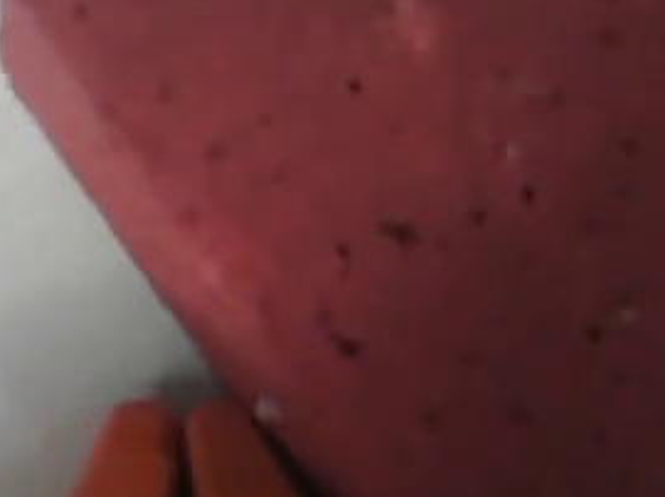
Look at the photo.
Question: What is the depth value of the spot at (x=474, y=97)? Tell me briefly.
Answer: The camera sees the spot at (x=474, y=97) at a depth of 9.7 cm.

Question: i need the depth for the spot at (x=247, y=323)
Tell me briefly.
Answer: Seen from the camera, the spot at (x=247, y=323) lies at a depth of 9.4 cm.

Question: What distance is the spot at (x=582, y=20) from the camera at? Tell me briefly.
Answer: Seen from the camera, the spot at (x=582, y=20) lies at a depth of 10.0 cm.

